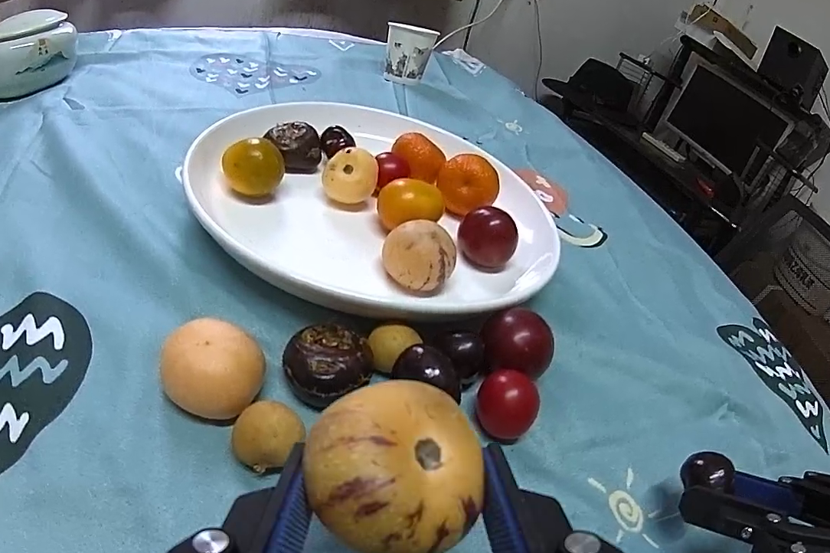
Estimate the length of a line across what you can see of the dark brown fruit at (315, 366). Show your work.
Real span ≈ 4.1 cm
Endpoints: (288, 382), (366, 338)
Span in pixels = √((366 - 288)² + (382 - 338)²) = 90 px
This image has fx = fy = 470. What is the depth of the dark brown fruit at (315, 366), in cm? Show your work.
Distance = focal length · real span / span in pixels = 470 · 4.1 / 90 = 21.4 cm
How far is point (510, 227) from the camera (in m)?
0.286
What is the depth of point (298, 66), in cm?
53.7
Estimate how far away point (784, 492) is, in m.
0.162
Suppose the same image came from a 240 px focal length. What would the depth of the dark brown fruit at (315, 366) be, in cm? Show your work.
Distance = focal length · real span / span in pixels = 240 · 4.1 / 90 = 10.9 cm
